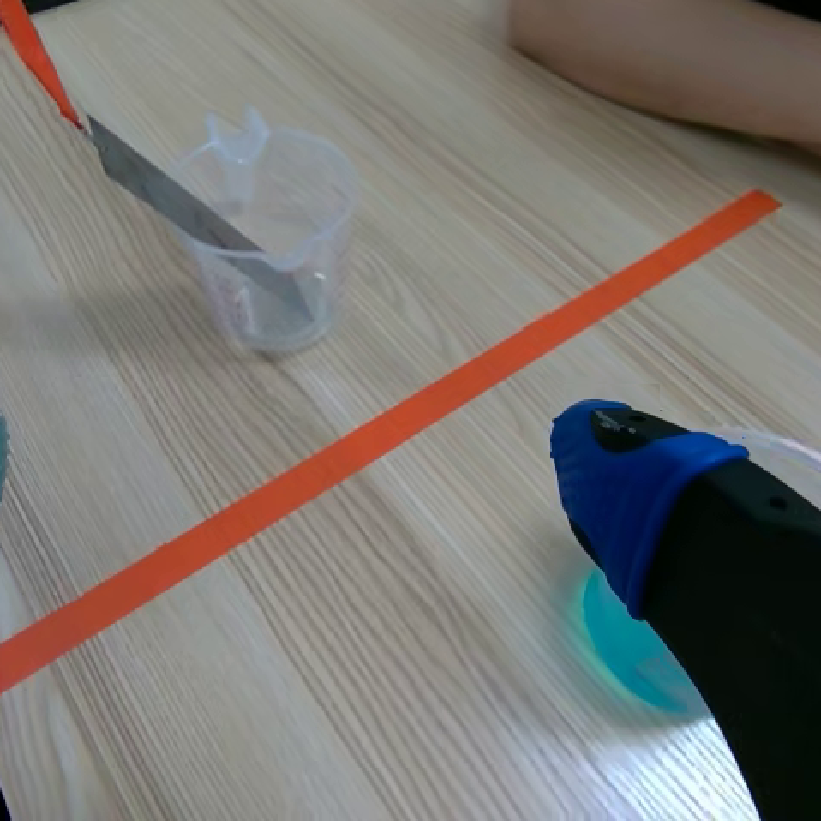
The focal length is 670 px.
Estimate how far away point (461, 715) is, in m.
0.28
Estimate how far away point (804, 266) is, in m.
0.41
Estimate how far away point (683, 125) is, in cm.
48.3
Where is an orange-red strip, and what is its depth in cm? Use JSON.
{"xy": [77, 621], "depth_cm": 30.2}
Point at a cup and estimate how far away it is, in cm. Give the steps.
Position in the image: (280, 184)
Opposite edges: (243, 345), (273, 129)
Apparent size = sqrt((273 - 243)^2 + (345 - 129)^2) = 218 px
Actual size: about 11.4 cm
Depth = focal length * actual size / apparent size = 670 * 11.4 / 218 = 35.0 cm
